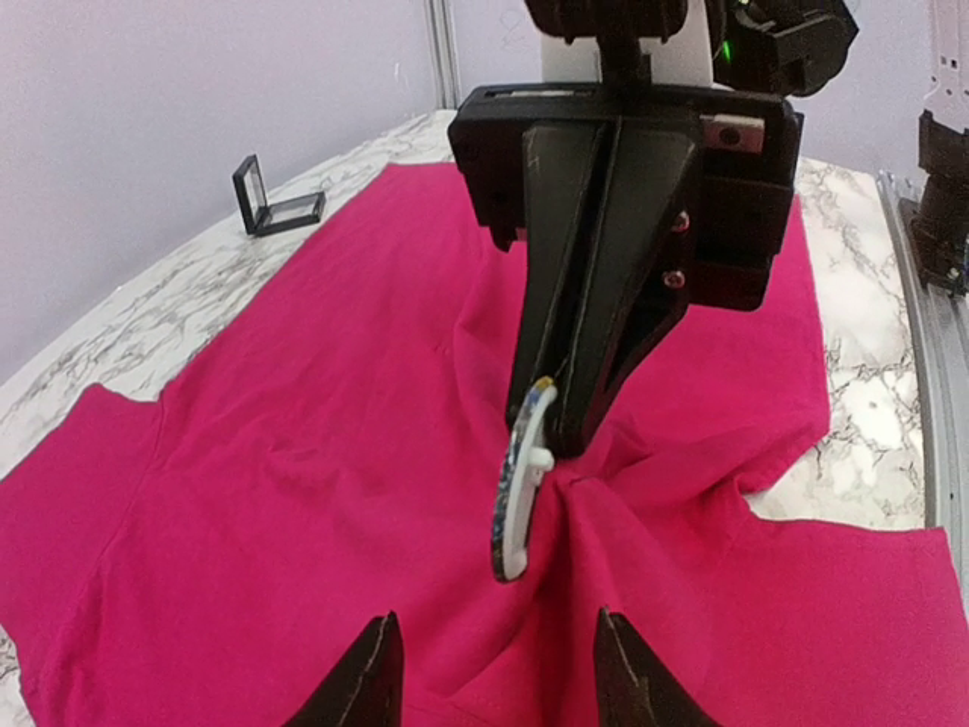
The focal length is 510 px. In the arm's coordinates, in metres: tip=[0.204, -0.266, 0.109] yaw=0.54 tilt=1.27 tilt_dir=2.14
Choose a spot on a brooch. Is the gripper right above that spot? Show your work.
Brooch: at (520, 480)
Where the gripper would land: (517, 711)
Error right in the image ≈ 0.006 m
Error up in the image ≈ 0.022 m
Image right, in the arm's axes = (cos(yaw), sin(yaw)) = (cos(0.54), sin(0.54)) = (0.858, 0.514)
Image up, in the arm's axes = (-sin(yaw), cos(yaw)) = (-0.514, 0.858)
Move = error right × image right + error up × image up = 0.006 × (0.858, 0.514) + 0.022 × (-0.514, 0.858) = (-0.006, 0.022) m
New position = tip + move = (0.204, -0.266) + (-0.006, 0.022) = (0.198, -0.244) m
Length of the move = √((-0.006)² + 0.022²) = 0.023 m
Lined up (within 0.02 m)? 0.023 ≥ 0.02, so no
